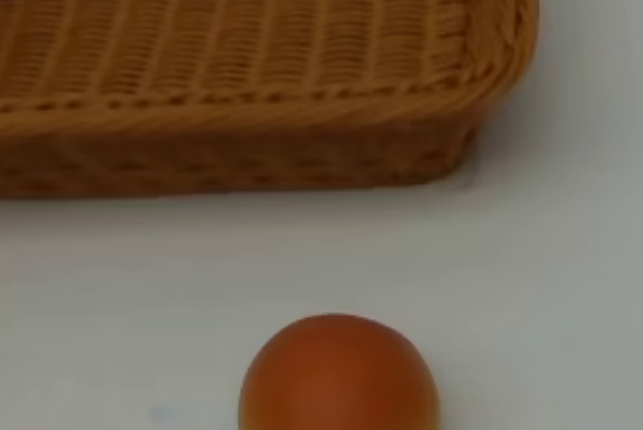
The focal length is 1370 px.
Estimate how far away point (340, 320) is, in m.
0.432
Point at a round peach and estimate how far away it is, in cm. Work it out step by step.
Location: (338, 417)
Endpoints: (239, 417), (439, 417)
Size in pixels = 439 − 239 = 200 px
Real size ≈ 6.2 cm
Depth = focal length × real size / size in pixels = 1370 × 6.2 / 200 = 42.5 cm
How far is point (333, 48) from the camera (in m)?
0.614
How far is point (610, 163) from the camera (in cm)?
54.5
